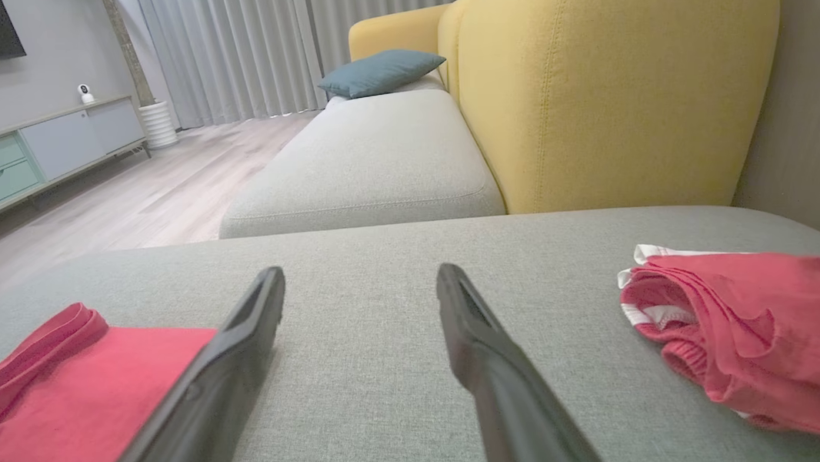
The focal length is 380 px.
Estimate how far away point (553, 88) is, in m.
0.51
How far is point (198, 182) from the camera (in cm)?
217.8
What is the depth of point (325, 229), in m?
0.70
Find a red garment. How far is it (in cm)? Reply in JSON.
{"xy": [41, 426], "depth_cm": 25.1}
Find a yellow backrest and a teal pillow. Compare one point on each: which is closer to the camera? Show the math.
Yellow backrest: at (609, 51), depth ≈ 46.1 cm
Teal pillow: at (370, 76), depth ≈ 162.9 cm
Comparison: 46.1 < 162.9
Answer: yellow backrest
